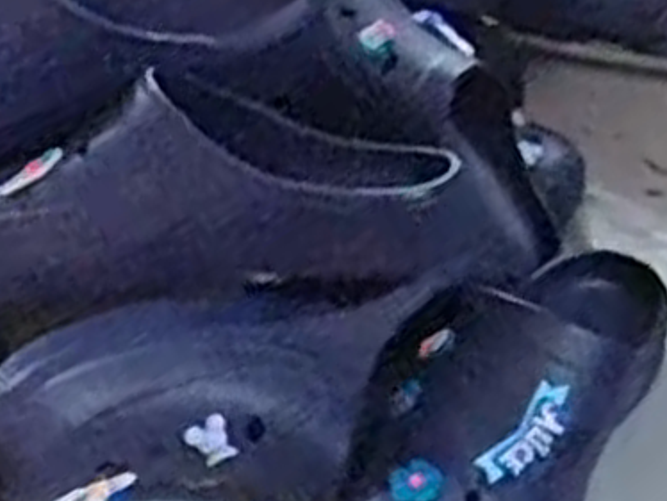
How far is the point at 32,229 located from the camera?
0.672 metres

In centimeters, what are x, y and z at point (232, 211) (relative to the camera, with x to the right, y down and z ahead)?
(-4.9, -1.9, 67.1)

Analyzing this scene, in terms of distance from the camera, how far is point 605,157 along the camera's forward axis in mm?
975

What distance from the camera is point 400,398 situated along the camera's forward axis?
679mm

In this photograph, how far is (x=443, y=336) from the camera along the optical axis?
2.259 ft

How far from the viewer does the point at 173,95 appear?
0.660 meters

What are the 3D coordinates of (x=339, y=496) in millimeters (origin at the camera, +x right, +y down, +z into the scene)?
(3, 116, 653)

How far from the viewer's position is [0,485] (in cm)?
64.0

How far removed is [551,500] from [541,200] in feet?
0.733

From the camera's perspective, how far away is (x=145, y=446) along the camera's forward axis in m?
0.649

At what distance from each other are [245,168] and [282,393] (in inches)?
4.28

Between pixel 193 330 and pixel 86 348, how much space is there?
5.2 centimetres

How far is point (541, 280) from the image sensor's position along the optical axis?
0.787 meters

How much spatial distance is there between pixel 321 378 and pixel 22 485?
0.495ft

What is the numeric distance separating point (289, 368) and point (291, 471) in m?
0.050

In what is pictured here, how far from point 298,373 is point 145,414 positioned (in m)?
0.076

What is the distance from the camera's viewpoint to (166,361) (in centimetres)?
65.2

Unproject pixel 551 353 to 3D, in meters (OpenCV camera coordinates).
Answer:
(0.108, 0.051, 0.691)
